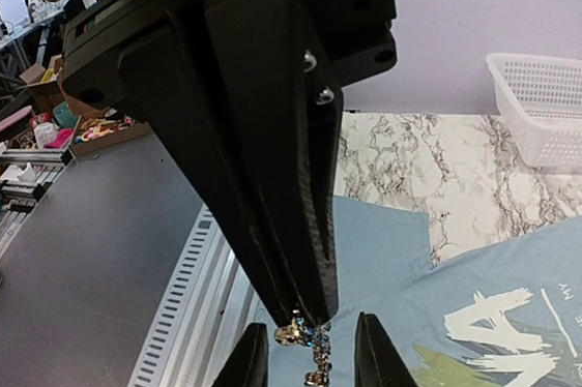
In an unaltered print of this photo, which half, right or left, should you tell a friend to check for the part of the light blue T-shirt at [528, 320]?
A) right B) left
A

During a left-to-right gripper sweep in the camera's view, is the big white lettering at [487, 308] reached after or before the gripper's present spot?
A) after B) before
A

